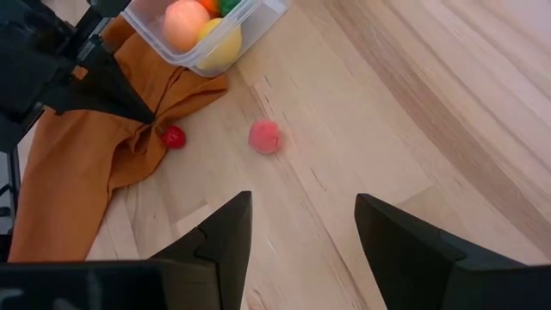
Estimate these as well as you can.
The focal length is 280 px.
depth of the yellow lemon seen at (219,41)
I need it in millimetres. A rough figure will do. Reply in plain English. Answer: The camera sees the yellow lemon seen at (219,41) at a depth of 255 mm.
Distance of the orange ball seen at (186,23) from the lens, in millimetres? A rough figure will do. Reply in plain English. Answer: The depth of the orange ball seen at (186,23) is 292 mm.
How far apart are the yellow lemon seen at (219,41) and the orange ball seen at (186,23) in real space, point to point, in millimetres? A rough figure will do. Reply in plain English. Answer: The real-world distance between the yellow lemon seen at (219,41) and the orange ball seen at (186,23) is approximately 65 mm.
